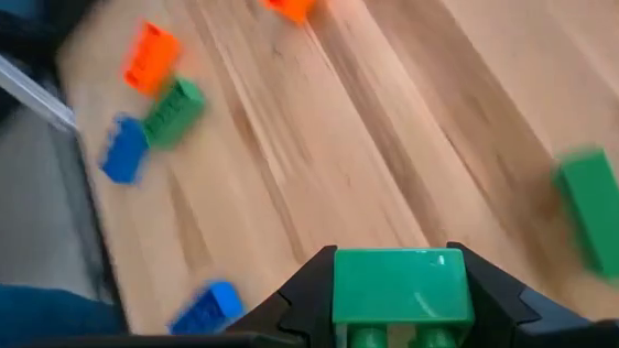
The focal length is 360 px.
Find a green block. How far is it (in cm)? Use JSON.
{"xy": [401, 301], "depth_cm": 7.7}
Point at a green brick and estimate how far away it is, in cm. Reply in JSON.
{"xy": [585, 180], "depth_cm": 17.1}
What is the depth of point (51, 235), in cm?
43.6
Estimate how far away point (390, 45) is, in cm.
25.3
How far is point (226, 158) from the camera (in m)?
0.317
